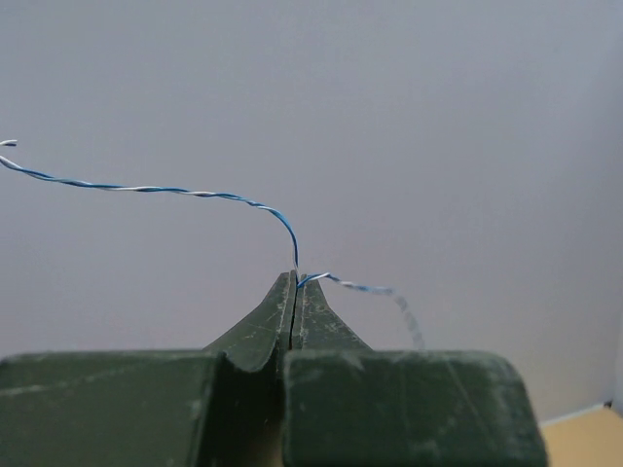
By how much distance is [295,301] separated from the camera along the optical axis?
11.1 cm

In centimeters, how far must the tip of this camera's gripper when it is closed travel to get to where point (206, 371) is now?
11.4

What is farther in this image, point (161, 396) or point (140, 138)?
point (140, 138)

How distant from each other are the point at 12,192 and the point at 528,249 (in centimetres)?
83.8

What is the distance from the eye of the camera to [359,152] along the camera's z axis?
1.931 ft

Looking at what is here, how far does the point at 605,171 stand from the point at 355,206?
514 millimetres

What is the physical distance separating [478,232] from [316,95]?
37.9 cm

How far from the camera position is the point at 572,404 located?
2.901 feet

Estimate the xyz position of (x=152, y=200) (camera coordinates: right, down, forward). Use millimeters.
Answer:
(-221, -52, 518)

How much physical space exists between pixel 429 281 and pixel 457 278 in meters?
0.057

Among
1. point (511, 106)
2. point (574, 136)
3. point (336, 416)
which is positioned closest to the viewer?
point (336, 416)

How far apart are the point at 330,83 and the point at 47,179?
0.394 meters

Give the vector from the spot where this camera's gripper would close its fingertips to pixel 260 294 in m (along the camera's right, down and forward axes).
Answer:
(-0.079, 0.071, 0.449)

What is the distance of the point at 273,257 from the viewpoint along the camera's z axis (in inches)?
23.38

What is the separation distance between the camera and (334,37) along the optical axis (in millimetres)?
521

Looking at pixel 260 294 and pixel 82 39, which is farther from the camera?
pixel 260 294

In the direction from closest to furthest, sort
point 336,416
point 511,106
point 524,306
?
1. point 336,416
2. point 511,106
3. point 524,306

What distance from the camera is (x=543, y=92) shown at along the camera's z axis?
0.636 meters

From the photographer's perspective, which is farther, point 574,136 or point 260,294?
point 574,136

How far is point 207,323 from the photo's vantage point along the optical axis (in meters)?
0.598

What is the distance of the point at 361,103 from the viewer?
22.30 inches

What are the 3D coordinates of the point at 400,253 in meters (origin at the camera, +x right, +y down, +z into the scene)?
(0.149, 0.025, 0.660)

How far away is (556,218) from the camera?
72.3cm

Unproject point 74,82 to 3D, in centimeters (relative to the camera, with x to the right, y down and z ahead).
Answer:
(-28.8, -18.8, 45.3)

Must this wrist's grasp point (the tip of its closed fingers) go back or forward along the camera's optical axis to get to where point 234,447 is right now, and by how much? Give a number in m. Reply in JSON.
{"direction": "back", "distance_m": 0.102}

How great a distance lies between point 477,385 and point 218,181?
1.771ft

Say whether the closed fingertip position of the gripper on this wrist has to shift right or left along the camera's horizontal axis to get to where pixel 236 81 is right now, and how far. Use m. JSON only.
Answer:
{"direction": "left", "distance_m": 0.097}
